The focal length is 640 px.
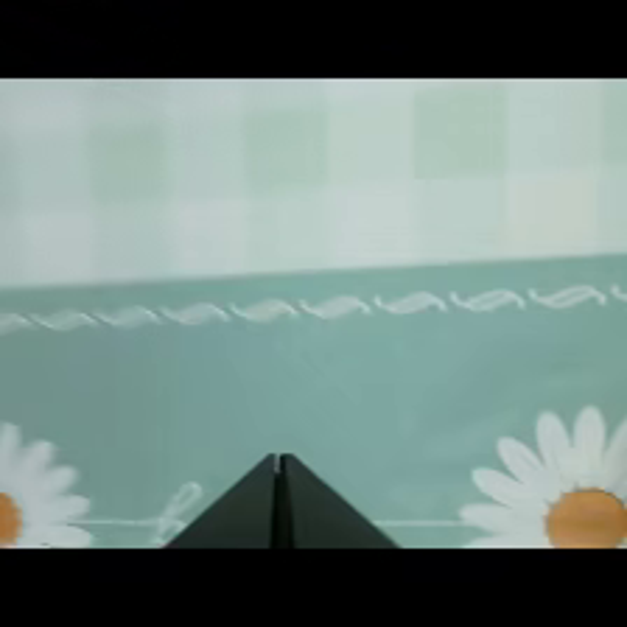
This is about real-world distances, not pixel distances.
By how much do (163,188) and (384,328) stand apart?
0.431 ft

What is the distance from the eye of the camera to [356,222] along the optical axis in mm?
311

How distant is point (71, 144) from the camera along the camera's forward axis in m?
0.326

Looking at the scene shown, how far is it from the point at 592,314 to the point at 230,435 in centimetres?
18.7

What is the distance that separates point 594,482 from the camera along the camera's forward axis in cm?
31.8

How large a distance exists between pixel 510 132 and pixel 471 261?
6.0 cm

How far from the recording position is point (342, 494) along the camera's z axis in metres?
0.340

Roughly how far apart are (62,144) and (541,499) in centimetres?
30.2

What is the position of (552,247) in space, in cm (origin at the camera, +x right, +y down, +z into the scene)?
(13.0, -4.7, 29.8)

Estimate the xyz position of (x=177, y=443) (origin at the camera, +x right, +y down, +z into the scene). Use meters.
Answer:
(-0.051, 0.052, 0.348)

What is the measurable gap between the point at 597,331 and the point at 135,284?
0.228 m

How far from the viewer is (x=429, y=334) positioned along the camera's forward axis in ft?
1.036

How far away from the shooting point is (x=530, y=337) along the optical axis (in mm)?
308

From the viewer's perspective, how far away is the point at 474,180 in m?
0.299

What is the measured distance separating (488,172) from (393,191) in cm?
4.4

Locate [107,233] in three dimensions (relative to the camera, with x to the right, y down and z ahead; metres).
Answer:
(-0.085, -0.059, 0.332)

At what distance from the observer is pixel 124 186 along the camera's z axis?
326mm

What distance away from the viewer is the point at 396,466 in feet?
1.091
